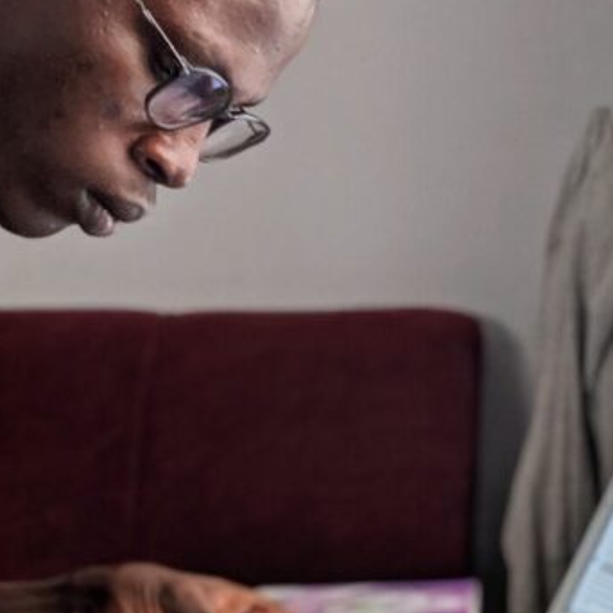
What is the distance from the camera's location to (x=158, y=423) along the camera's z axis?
2.02 m

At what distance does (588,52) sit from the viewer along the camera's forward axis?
81.3 inches

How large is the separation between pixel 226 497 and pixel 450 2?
700mm

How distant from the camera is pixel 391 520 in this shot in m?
1.96

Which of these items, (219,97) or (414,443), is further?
(414,443)

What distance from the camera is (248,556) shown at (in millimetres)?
1973

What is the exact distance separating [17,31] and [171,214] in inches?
48.1

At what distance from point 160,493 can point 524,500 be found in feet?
1.47

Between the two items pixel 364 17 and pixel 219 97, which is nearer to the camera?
pixel 219 97

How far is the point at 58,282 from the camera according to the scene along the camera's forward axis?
2208 mm

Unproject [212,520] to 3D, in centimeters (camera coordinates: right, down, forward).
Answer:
(-11, 26, 198)

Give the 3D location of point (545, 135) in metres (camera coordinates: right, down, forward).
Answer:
(0.31, -0.22, 2.08)

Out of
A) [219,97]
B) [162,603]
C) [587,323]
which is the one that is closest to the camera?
[219,97]

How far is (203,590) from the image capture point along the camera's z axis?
117cm

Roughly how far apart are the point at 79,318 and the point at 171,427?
0.66ft

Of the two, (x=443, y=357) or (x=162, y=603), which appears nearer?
(x=162, y=603)

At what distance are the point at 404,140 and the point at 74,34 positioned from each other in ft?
3.97

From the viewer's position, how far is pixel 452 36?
209 cm

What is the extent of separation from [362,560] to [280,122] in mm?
583

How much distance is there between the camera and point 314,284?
215 centimetres

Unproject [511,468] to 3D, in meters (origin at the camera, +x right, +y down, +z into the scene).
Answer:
(0.27, 0.22, 2.13)

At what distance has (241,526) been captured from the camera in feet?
6.48

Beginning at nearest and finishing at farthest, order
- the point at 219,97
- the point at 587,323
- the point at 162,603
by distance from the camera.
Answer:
the point at 219,97, the point at 162,603, the point at 587,323
